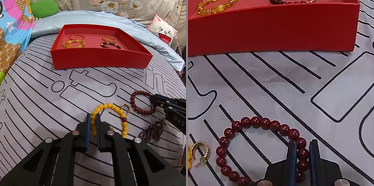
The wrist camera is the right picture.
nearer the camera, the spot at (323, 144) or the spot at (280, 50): The spot at (323, 144).
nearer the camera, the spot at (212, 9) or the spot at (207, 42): The spot at (207, 42).
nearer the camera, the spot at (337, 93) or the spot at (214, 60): The spot at (337, 93).
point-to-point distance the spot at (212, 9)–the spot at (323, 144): 0.242 m.
